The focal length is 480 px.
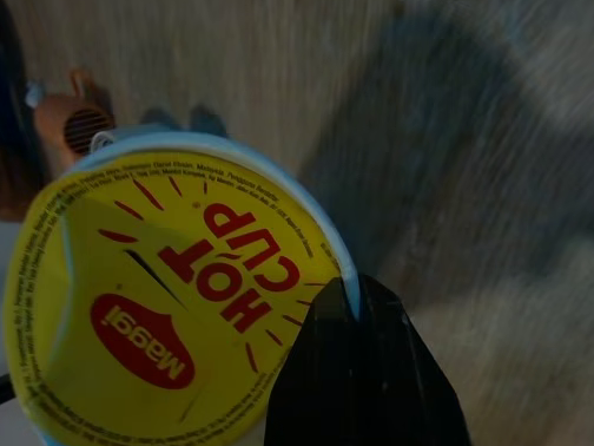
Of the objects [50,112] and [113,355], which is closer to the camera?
[113,355]

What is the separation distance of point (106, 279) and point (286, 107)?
0.295 ft

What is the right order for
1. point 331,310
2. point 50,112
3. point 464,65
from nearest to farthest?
1. point 331,310
2. point 464,65
3. point 50,112

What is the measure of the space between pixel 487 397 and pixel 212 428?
0.086 m

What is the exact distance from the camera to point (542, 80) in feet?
0.357

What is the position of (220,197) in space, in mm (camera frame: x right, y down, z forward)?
(-19, -6, 122)

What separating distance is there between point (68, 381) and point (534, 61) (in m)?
0.142

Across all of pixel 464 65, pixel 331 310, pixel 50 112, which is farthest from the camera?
pixel 50 112

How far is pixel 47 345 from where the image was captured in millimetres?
128

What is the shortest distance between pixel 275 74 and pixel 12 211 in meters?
0.450

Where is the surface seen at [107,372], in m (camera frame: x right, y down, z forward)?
(-0.051, 0.040, 0.130)

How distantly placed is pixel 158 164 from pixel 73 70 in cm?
29.4

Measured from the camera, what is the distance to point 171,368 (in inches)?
5.29

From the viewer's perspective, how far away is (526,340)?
5.19 inches

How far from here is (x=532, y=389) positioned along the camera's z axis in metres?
0.134

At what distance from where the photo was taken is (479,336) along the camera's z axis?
0.143 m

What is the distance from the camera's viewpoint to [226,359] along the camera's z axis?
0.447 feet

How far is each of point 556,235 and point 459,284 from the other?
35 millimetres

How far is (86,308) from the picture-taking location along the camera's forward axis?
0.432 feet

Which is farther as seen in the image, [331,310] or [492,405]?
[492,405]

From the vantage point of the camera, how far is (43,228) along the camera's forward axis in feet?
0.411

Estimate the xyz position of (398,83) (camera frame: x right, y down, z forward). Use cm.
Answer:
(3.0, -4.1, 14.0)

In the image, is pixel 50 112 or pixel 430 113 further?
pixel 50 112
